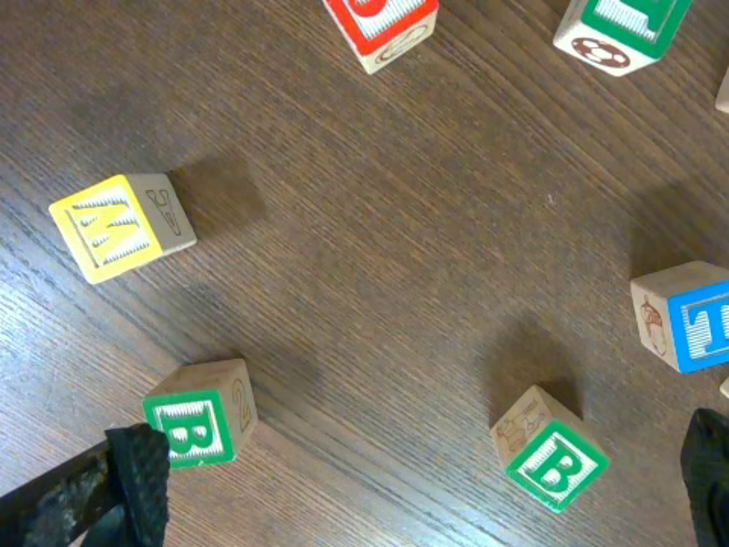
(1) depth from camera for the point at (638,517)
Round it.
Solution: Roughly 22 cm from the viewpoint.
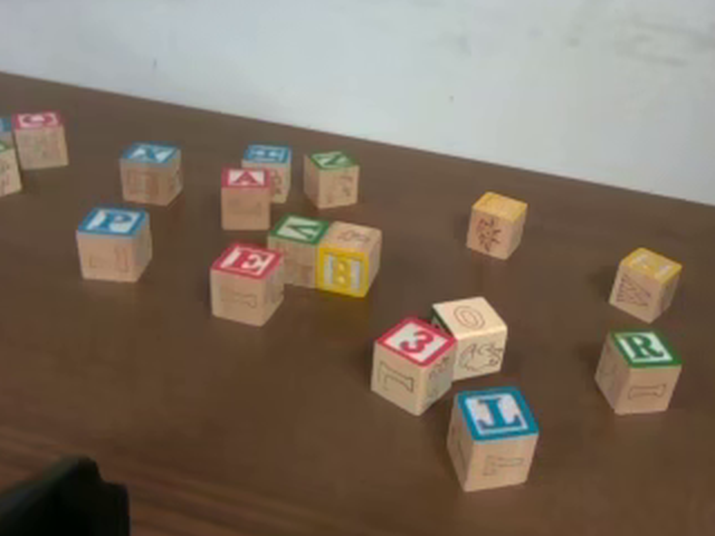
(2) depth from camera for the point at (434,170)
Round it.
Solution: Roughly 60 cm from the viewpoint.
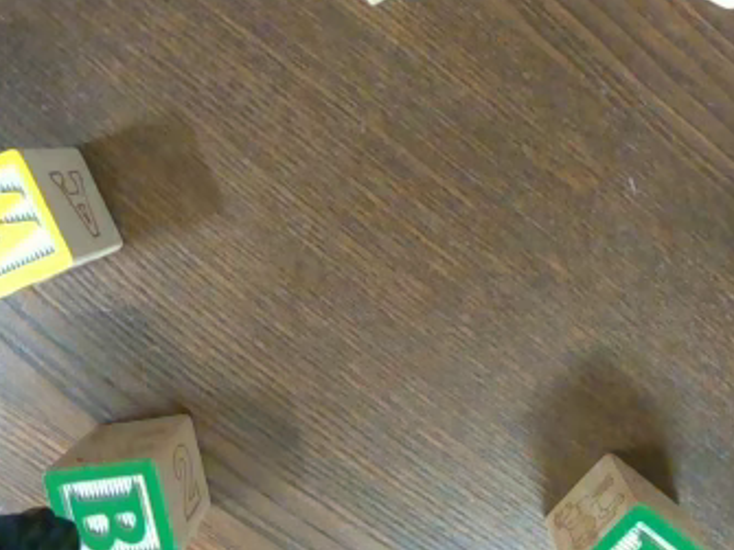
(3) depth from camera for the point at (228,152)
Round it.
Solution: Roughly 20 cm from the viewpoint.
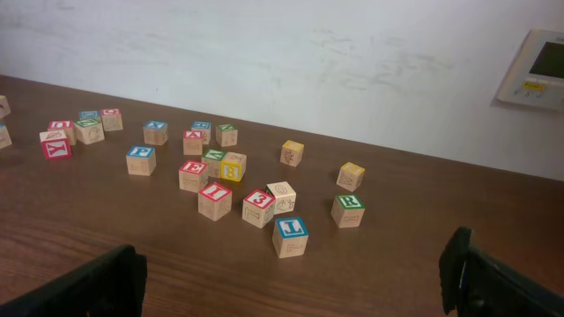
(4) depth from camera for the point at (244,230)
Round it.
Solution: Roughly 35 cm from the viewpoint.
